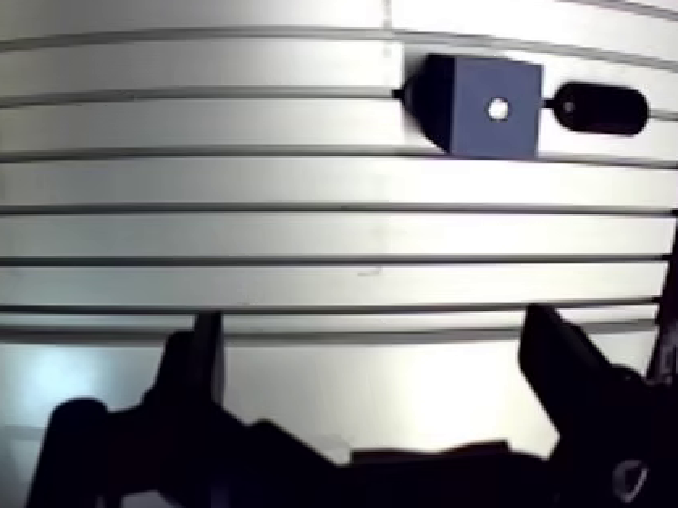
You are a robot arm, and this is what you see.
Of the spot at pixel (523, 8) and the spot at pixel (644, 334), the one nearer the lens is the spot at pixel (523, 8).
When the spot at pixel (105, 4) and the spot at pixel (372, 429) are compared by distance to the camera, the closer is the spot at pixel (105, 4).
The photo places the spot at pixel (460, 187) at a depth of 55 centimetres.
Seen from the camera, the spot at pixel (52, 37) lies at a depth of 46 centimetres.
